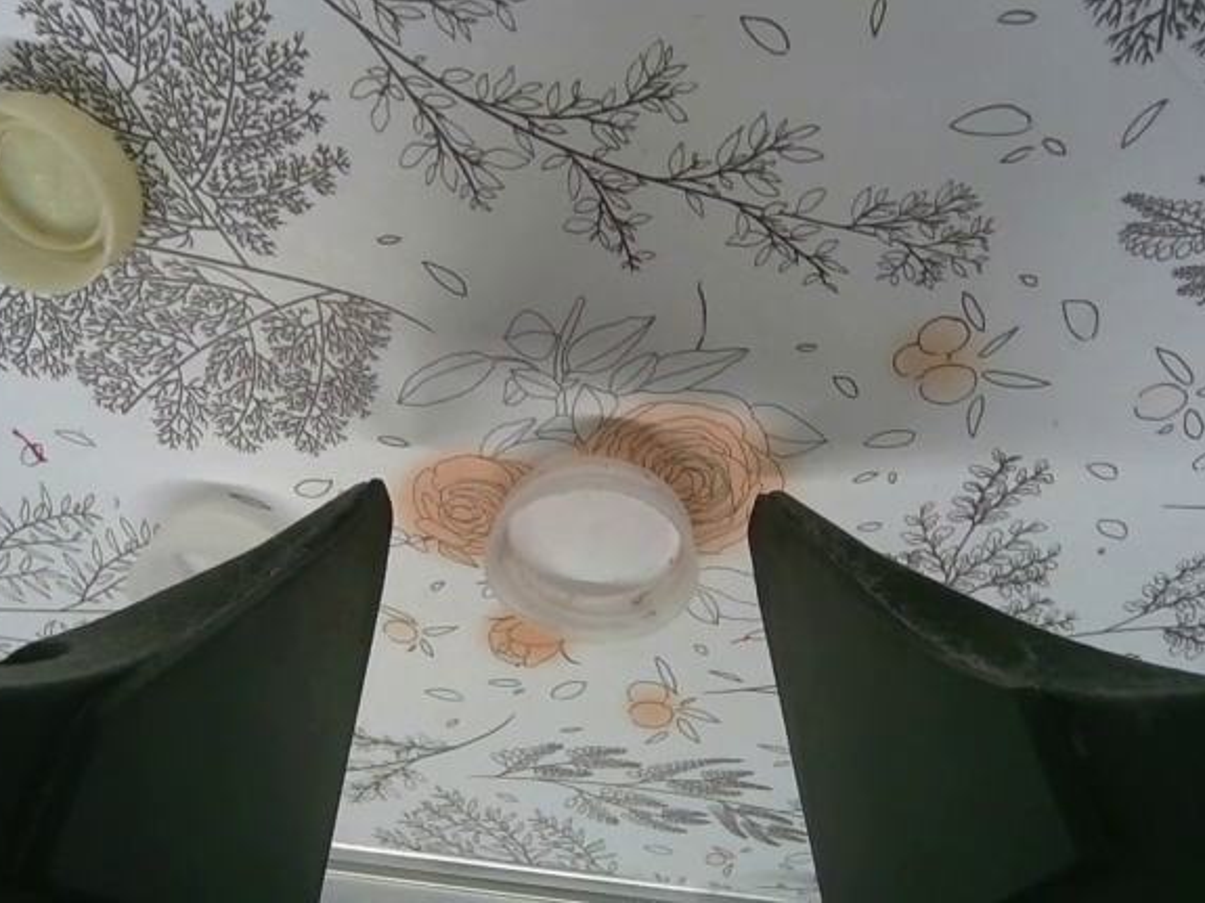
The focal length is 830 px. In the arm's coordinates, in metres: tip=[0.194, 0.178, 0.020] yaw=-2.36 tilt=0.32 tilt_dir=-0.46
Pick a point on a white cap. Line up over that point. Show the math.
White cap: pixel (592, 549)
Going straight down, the gripper lands at: (572, 473)
Error right in the image ~ 0.004 m
Error up in the image ~ -0.018 m
Image right, in the arm's axes = (cos(yaw), sin(yaw)) = (cos(-2.36), sin(-2.36)) = (-0.710, -0.704)
Image up, in the arm's axes = (-sin(yaw), cos(yaw)) = (0.704, -0.710)
Move = error right * image right + error up * image up = 0.004 * (-0.710, -0.704) + (-0.018) * (0.704, -0.710) = (-0.016, 0.010) m
Target = tip + move = (0.194, 0.178) + (-0.016, 0.010) = (0.178, 0.188) m
Distance to move = sqrt((-0.016)**2 + 0.010**2) = 0.019 m
Lined up already (within 0.02 m)? 0.019 < 0.02, so yes
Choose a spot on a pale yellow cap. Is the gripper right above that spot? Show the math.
Pale yellow cap: pixel (28, 191)
Going straight down, the gripper lands at: (572, 473)
Error right in the image ~ -0.091 m
Error up in the image ~ 0.051 m
Image right, in the arm's axes = (cos(yaw), sin(yaw)) = (cos(-2.36), sin(-2.36)) = (-0.710, -0.704)
Image up, in the arm's axes = (-sin(yaw), cos(yaw)) = (0.704, -0.710)
Move = error right * image right + error up * image up = -0.091 * (-0.710, -0.704) + 0.051 * (0.704, -0.710) = (0.101, 0.028) m
Target = tip + move = (0.194, 0.178) + (0.101, 0.028) = (0.295, 0.206) m
Distance to move = sqrt(0.101**2 + 0.028**2) = 0.105 m
Lined up (within 0.02 m)? 0.105 >= 0.02, so no
